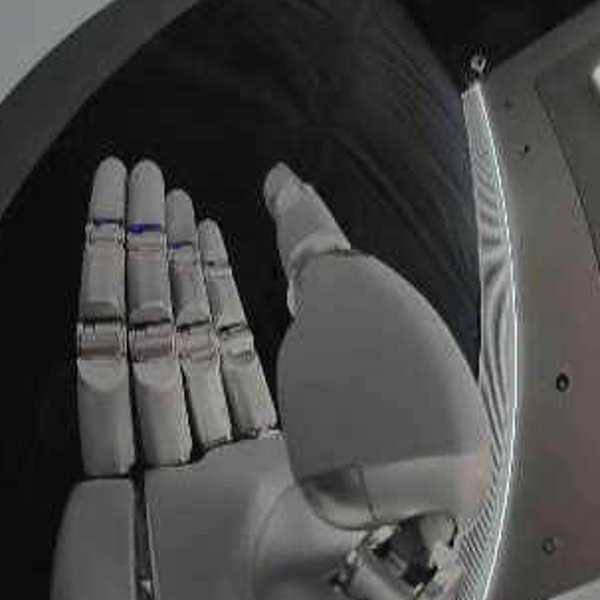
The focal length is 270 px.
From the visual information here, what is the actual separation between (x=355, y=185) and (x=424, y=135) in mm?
940

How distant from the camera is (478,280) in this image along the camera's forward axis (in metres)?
1.680

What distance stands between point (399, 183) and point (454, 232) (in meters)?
0.601

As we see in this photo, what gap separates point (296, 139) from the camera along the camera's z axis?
35.69 inches

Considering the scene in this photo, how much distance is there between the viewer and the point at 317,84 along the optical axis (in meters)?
1.018

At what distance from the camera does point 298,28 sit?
1006mm

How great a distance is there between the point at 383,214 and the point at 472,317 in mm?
924

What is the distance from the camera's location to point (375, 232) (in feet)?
3.547

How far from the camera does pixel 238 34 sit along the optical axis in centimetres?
80.9

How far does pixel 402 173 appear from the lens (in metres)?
1.288

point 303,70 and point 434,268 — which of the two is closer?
point 303,70

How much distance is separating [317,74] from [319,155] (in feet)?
1.232

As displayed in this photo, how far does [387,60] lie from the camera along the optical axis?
4.808 ft

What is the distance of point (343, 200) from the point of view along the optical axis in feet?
3.281

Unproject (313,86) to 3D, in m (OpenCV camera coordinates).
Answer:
(0.072, -0.737, 1.002)

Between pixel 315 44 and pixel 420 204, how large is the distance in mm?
863

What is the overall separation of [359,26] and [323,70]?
2.253 feet

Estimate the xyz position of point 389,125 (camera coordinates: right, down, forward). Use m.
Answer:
(0.503, -0.757, 1.297)

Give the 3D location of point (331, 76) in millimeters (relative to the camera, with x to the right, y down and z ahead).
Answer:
(166, -847, 1085)

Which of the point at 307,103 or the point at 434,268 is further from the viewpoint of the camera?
the point at 434,268
